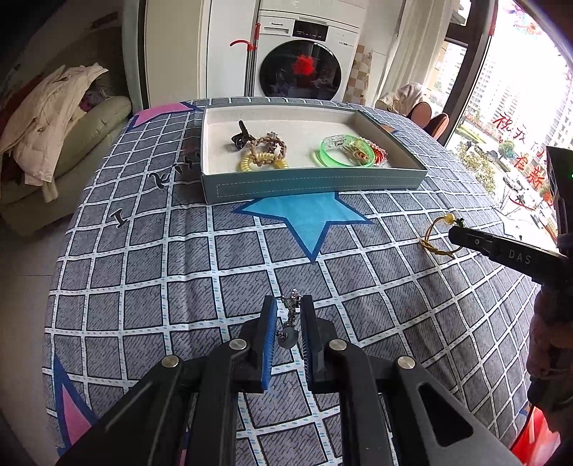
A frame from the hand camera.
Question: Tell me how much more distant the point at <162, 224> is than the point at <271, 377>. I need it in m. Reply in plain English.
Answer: The extra depth of the point at <162, 224> over the point at <271, 377> is 0.060 m.

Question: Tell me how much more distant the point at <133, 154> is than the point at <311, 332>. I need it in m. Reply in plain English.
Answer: The extra depth of the point at <133, 154> over the point at <311, 332> is 0.171 m.

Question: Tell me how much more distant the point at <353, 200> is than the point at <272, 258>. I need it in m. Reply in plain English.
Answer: The extra depth of the point at <353, 200> over the point at <272, 258> is 0.060 m.

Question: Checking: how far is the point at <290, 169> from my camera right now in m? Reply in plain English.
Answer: The point at <290, 169> has a depth from the camera of 0.199 m.

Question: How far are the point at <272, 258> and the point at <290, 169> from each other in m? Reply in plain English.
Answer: Going straight from the point at <272, 258> to the point at <290, 169> covers 0.085 m.

